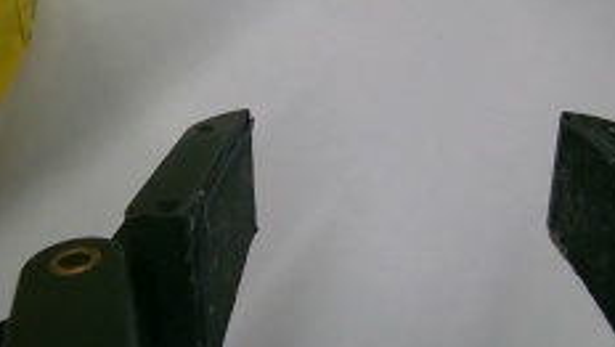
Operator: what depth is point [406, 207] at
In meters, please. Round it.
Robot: 0.19 m
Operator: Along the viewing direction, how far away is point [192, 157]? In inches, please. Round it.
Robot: 3 in
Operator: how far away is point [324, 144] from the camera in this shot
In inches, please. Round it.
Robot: 7 in
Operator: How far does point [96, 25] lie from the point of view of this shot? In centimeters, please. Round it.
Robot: 19 cm
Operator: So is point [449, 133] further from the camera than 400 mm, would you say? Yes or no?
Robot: No
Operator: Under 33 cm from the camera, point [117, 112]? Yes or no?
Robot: Yes
